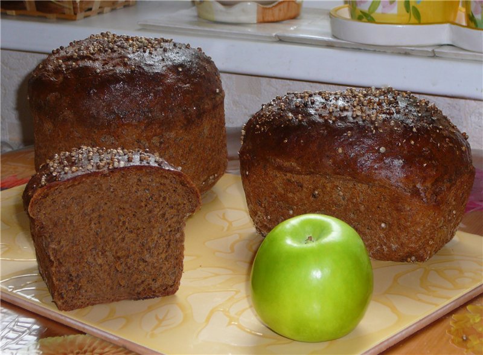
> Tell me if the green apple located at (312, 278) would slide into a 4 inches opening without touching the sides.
Yep
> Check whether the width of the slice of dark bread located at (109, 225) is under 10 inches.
Yep
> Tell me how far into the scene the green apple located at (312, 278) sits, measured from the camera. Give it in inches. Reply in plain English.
About 23.3 inches from the camera.
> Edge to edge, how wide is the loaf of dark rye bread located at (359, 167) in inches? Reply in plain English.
My estimate is 3.5 inches.
